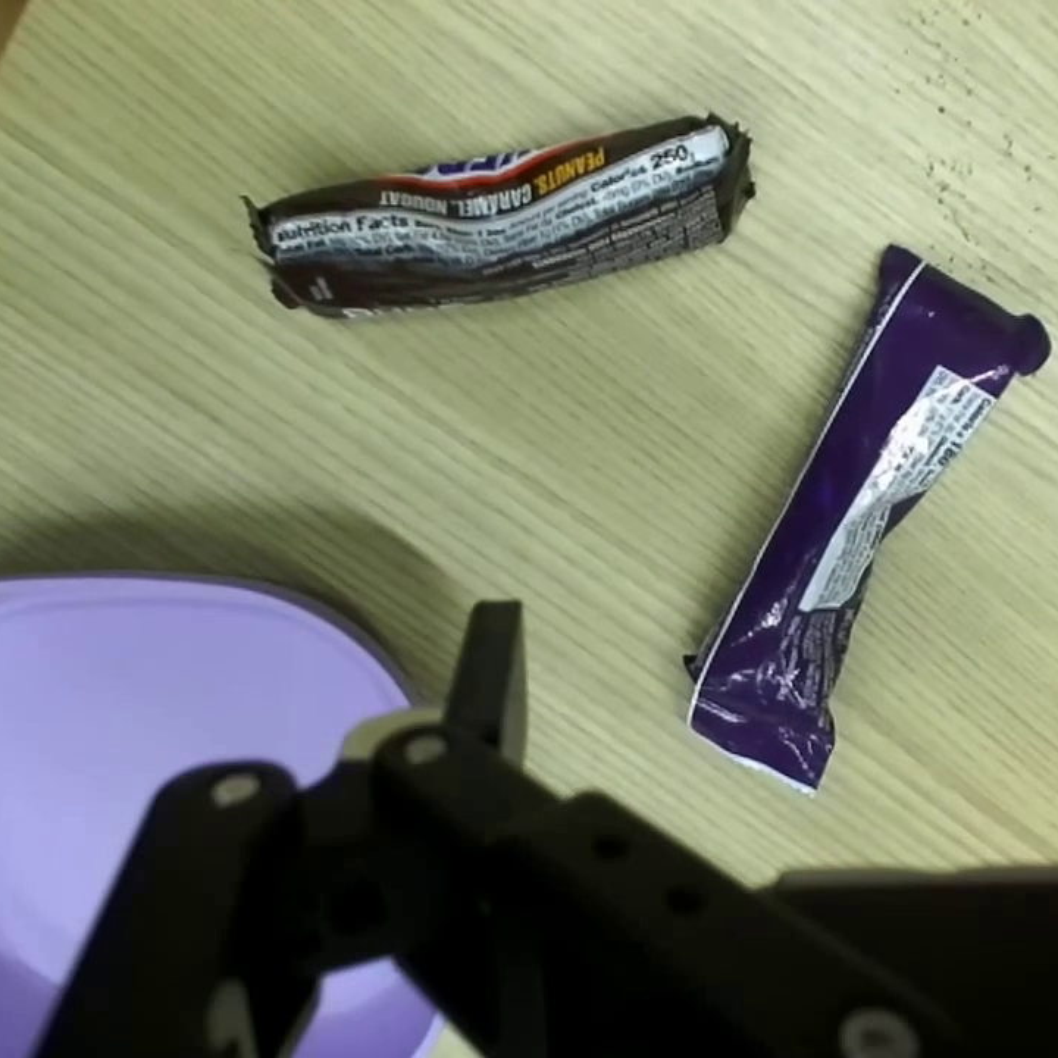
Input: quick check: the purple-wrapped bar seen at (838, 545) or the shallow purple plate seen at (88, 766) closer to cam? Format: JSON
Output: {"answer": "purple-wrapped bar"}
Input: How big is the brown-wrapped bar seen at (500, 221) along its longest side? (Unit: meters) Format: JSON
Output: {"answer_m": 0.121}
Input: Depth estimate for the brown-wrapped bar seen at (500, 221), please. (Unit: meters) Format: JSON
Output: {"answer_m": 0.266}
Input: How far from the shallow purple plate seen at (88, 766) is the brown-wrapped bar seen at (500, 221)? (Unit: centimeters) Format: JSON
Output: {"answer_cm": 21.9}
